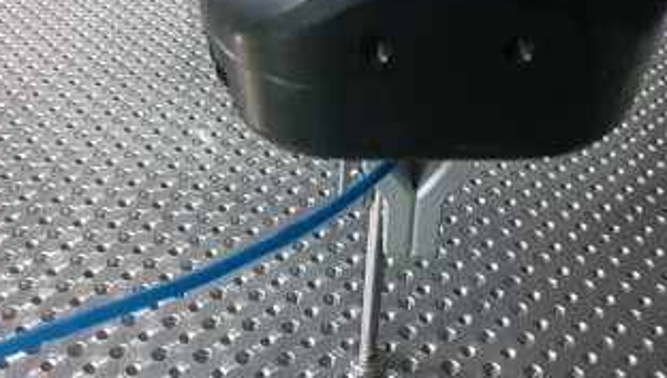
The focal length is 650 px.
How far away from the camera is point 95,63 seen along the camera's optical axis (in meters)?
0.540

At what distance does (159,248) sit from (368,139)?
0.304 m

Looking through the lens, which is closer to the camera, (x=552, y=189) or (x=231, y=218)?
(x=231, y=218)

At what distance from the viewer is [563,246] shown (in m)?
0.379

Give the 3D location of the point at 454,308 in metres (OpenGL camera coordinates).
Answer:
(0.064, -0.063, -0.339)

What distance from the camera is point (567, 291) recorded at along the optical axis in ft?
1.151

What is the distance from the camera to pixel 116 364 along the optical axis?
1.017ft

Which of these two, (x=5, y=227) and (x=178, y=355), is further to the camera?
(x=5, y=227)

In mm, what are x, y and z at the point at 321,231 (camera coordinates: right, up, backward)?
(-7, -25, -385)

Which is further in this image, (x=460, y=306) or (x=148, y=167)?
(x=148, y=167)

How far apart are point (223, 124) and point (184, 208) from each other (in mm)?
95

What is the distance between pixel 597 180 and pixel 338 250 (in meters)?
0.187

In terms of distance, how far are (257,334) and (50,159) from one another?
0.684ft

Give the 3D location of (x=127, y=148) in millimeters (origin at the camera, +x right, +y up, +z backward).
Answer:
(-139, 27, -448)

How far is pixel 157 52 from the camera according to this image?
1.834 feet

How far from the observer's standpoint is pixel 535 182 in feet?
1.405

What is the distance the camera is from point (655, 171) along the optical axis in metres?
0.440

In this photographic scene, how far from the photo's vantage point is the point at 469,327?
12.99 inches

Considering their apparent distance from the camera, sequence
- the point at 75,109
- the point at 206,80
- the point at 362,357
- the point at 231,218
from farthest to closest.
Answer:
the point at 206,80 → the point at 75,109 → the point at 231,218 → the point at 362,357

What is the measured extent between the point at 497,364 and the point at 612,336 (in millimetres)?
66

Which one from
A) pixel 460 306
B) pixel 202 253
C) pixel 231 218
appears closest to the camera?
pixel 460 306

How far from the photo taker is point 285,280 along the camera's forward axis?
0.354 metres

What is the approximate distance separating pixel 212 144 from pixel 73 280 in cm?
14.1
